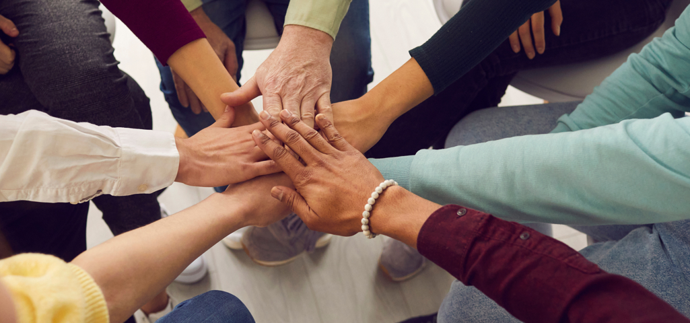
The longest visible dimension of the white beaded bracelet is 2.6 in.
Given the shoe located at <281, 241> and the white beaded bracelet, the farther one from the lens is the shoe.
